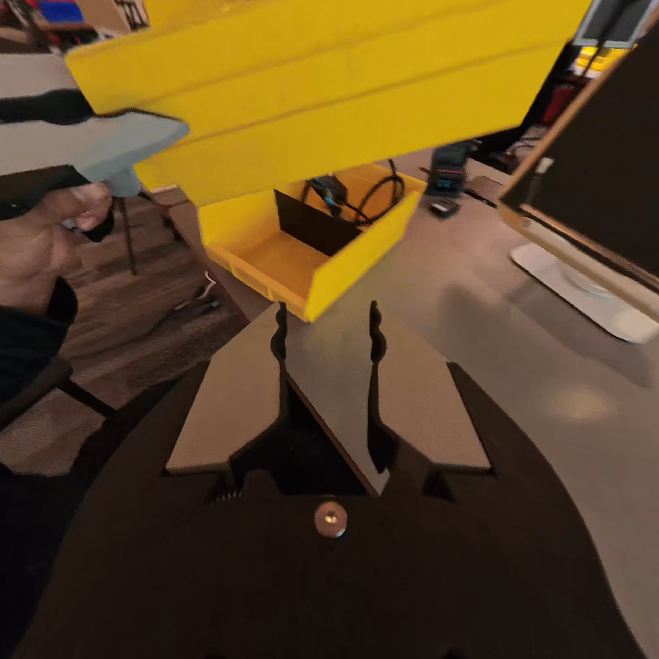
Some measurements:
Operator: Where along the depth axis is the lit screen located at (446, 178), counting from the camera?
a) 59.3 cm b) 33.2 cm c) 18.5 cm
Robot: a)
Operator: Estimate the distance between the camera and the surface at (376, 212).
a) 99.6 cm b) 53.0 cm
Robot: b)
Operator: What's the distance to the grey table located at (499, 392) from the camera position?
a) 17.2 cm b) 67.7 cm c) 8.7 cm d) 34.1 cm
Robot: d)
